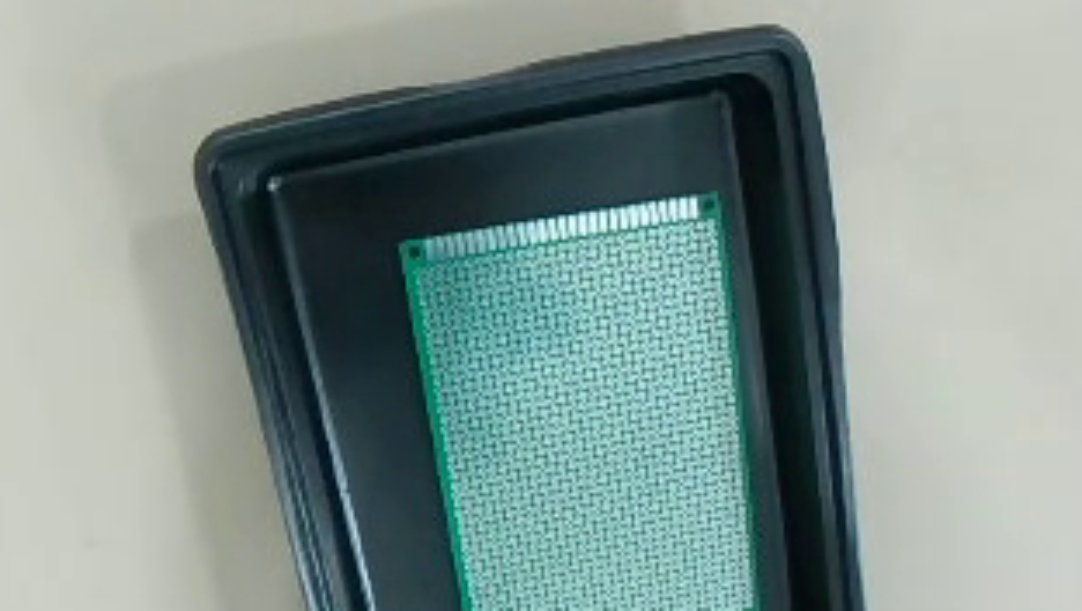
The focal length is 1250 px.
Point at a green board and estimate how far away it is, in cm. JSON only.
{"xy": [570, 335], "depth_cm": 30.4}
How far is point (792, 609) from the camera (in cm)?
32.6
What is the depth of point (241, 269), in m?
0.269
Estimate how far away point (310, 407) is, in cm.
29.9
